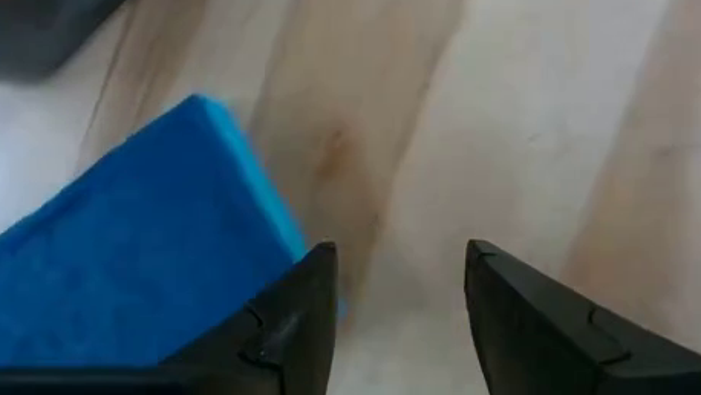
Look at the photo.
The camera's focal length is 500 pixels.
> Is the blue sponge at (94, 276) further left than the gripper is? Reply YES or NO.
YES
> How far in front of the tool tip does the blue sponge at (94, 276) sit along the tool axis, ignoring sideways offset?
0.5 cm.
